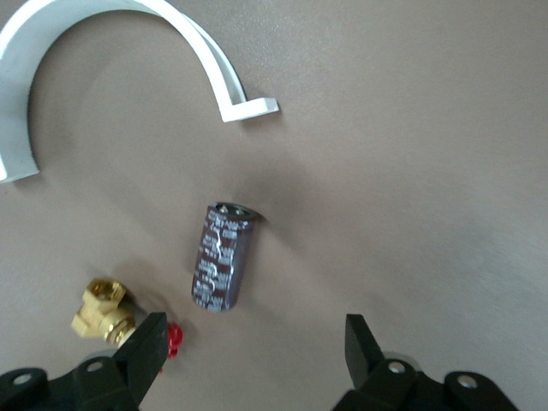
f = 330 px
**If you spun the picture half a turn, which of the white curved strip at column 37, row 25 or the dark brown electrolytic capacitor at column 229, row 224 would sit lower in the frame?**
the white curved strip

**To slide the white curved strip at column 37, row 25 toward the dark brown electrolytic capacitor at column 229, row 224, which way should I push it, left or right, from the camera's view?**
right

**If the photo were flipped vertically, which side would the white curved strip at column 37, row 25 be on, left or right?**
left

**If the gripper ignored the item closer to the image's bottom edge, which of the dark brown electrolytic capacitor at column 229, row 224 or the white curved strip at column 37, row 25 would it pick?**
the white curved strip

